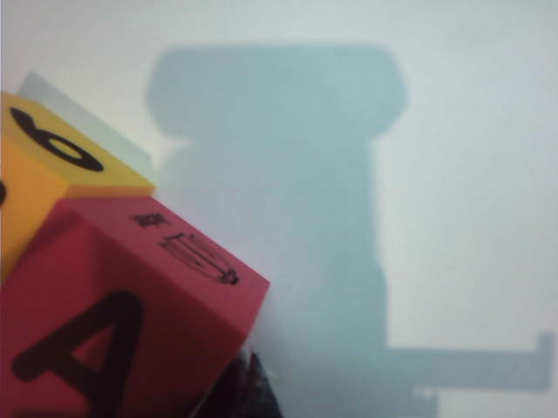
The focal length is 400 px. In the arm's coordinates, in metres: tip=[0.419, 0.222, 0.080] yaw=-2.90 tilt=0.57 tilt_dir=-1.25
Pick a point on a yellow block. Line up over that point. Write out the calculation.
Yellow block: pixel (51, 163)
Spot straight below the gripper: (264, 319)
Offset right in the image ~ -0.043 m
Offset up in the image ~ 0.047 m
Image right, in the arm's axes = (cos(yaw), sin(yaw)) = (cos(-2.90), sin(-2.90)) = (-0.971, -0.239)
Image up, in the arm's axes = (-sin(yaw), cos(yaw)) = (0.239, -0.971)
Move = offset right * image right + offset up * image up = -0.043 * (-0.971, -0.239) + 0.047 * (0.239, -0.971) = (0.053, -0.035) m
New position = tip + move = (0.419, 0.222) + (0.053, -0.035) = (0.472, 0.187) m
Length of the move = sqrt(0.053**2 + (-0.035)**2) = 0.064 m
Already lined up (within 0.02 m)? 0.064 >= 0.02, so no
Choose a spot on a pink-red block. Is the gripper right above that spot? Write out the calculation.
Pink-red block: pixel (128, 311)
Spot straight below the gripper: (264, 319)
Offset right in the image ~ -0.023 m
Offset up in the image ~ 0.015 m
Image right, in the arm's axes = (cos(yaw), sin(yaw)) = (cos(-2.90), sin(-2.90)) = (-0.971, -0.239)
Image up, in the arm's axes = (-sin(yaw), cos(yaw)) = (0.239, -0.971)
Move = offset right * image right + offset up * image up = -0.023 * (-0.971, -0.239) + 0.015 * (0.239, -0.971) = (0.026, -0.009) m
New position = tip + move = (0.419, 0.222) + (0.026, -0.009) = (0.445, 0.213) m
Length of the move = sqrt(0.026**2 + (-0.009)**2) = 0.028 m
Lined up (within 0.02 m)? 0.028 >= 0.02, so no
